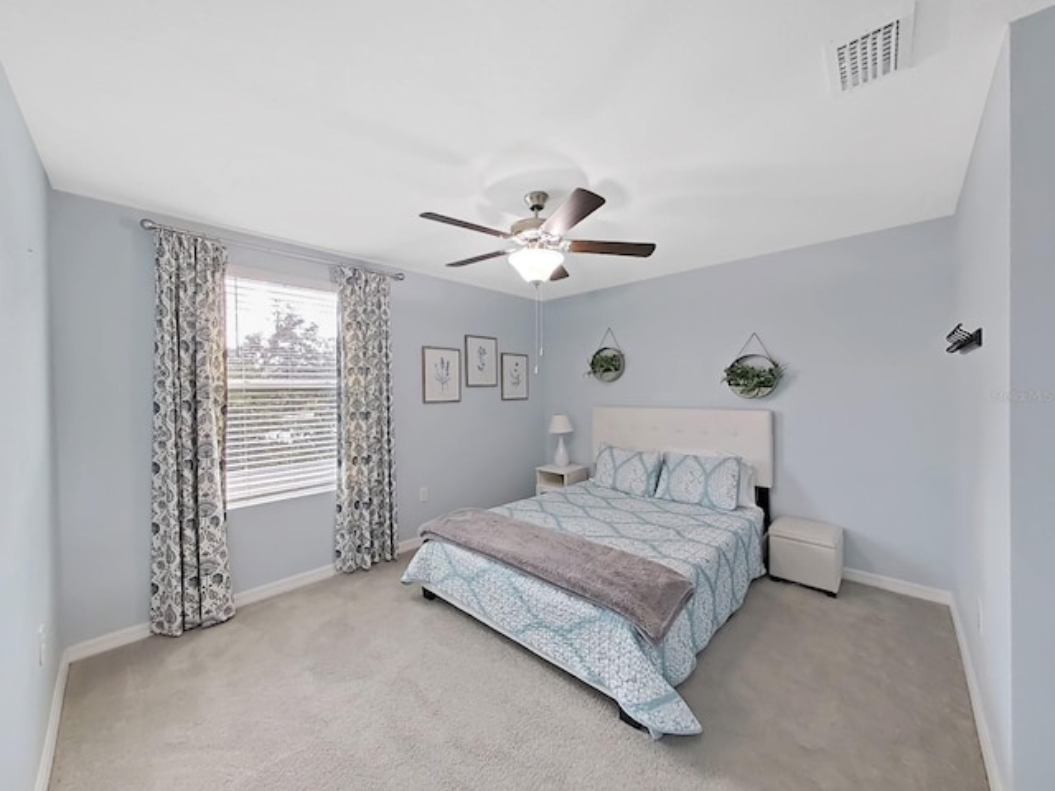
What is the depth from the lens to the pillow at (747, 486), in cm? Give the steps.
Opposite edges: (747, 463), (747, 508)
Physical span across the view ≈ 35.0 cm
Apparent span = 508 − 463 = 45 px
Focal length ≈ 440 px
Depth = focal length × physical span / apparent span = 440 × 35.0 / 45 = 342.2 cm
